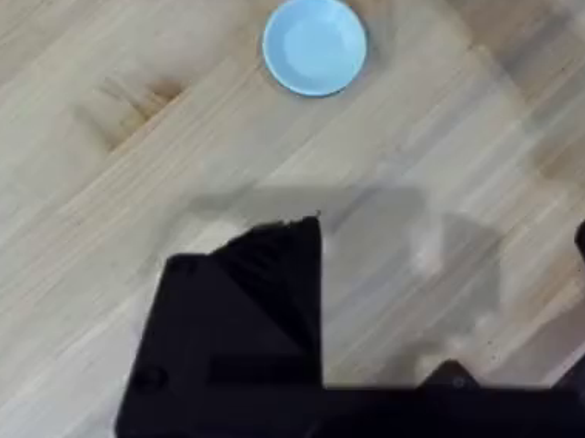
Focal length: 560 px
estimated depth of the blue plate - 0.435 meters
the blue plate grasp width - 0.079 meters
